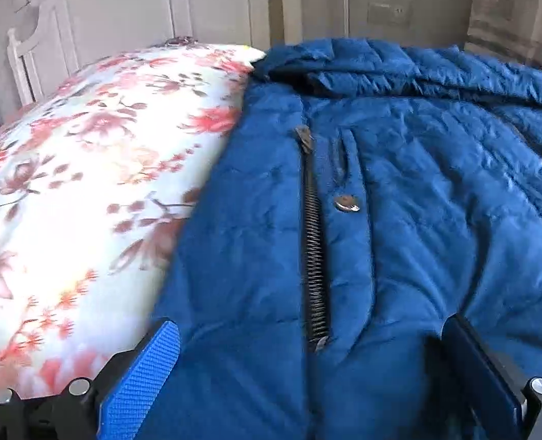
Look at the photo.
the surface at x=181, y=109 observed depth	33.8 centimeters
the flowered bedspread near x=53, y=212 depth value	19.0 centimeters
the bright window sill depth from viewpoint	no bright window sill in view
blue jacket (x, y)	x=437, y=227
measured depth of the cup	not found
Euclidean the surface at x=437, y=223–the surface at x=481, y=35	108.5 centimeters
